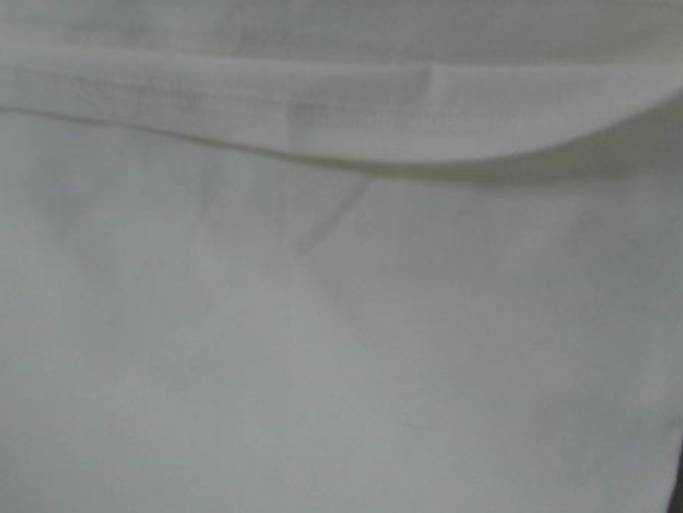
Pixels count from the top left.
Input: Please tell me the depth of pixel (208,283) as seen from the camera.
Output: Approximately 28.8cm
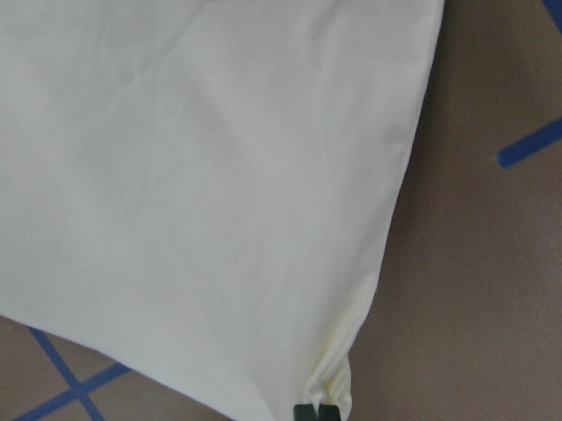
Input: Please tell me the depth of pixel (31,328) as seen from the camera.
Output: Approximately 30.8cm
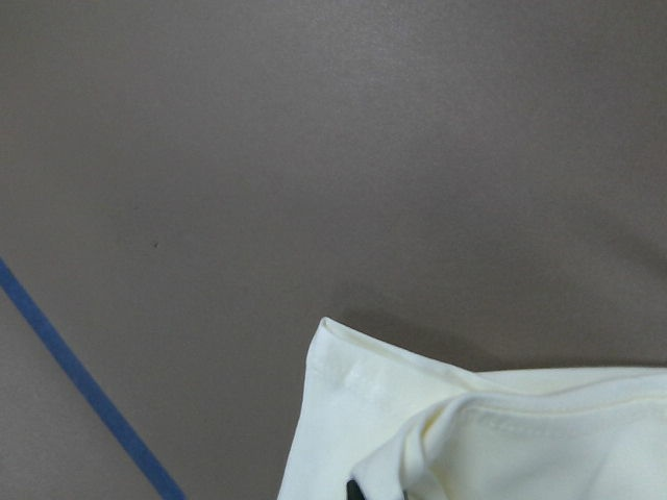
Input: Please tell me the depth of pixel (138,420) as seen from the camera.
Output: Approximately 22.5cm
